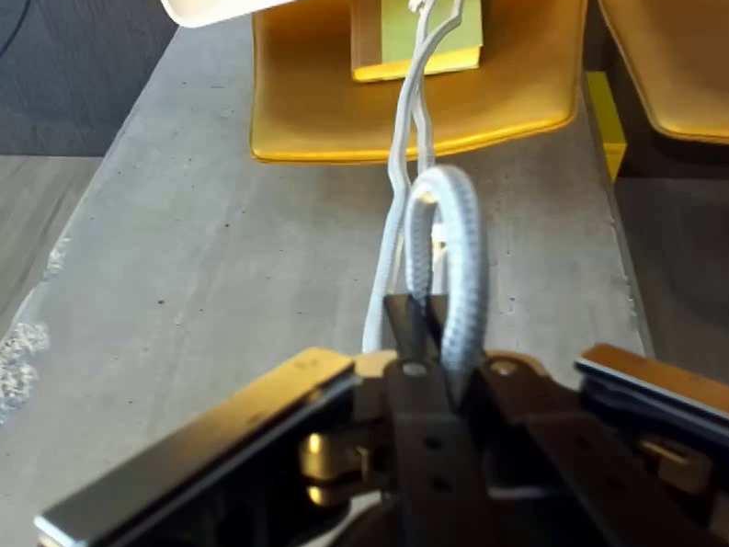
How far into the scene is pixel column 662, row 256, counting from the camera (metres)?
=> 1.665 m.
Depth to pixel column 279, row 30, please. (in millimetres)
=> 874 mm or so.
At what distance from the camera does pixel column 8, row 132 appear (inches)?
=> The depth is 74.7 in.
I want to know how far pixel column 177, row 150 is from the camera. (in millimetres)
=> Approximately 1010 mm.
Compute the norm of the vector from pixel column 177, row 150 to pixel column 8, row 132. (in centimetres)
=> The distance is about 118.9 cm.
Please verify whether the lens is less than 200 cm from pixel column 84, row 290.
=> yes
